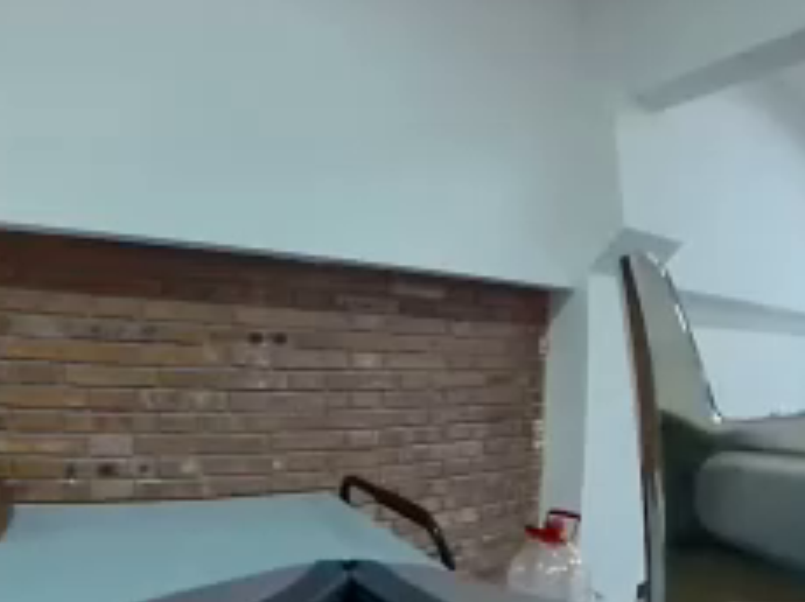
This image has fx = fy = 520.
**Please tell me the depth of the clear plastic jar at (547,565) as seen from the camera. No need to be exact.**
132 cm.

